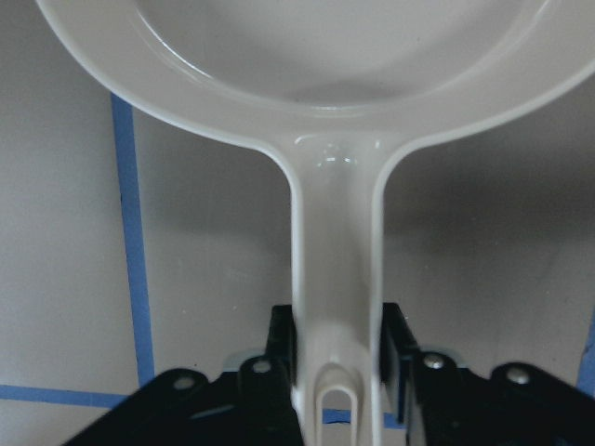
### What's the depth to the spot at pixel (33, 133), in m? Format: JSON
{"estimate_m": 0.210}

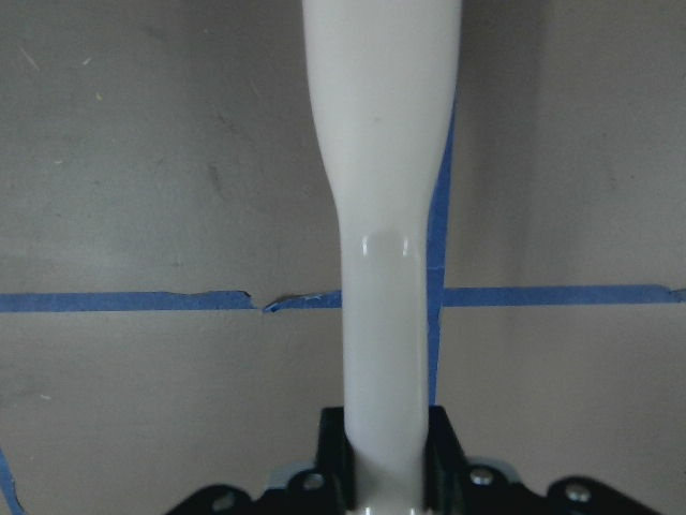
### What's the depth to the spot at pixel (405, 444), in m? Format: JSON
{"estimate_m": 0.137}

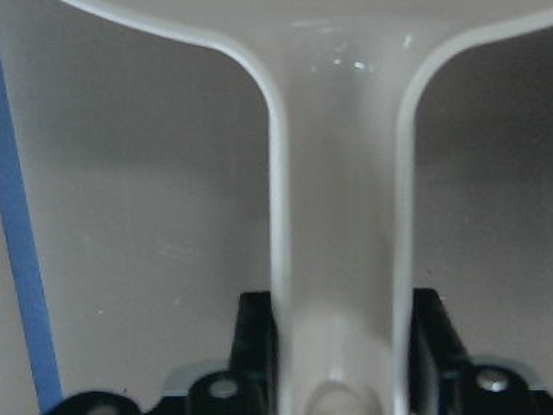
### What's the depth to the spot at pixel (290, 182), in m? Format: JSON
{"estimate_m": 0.163}

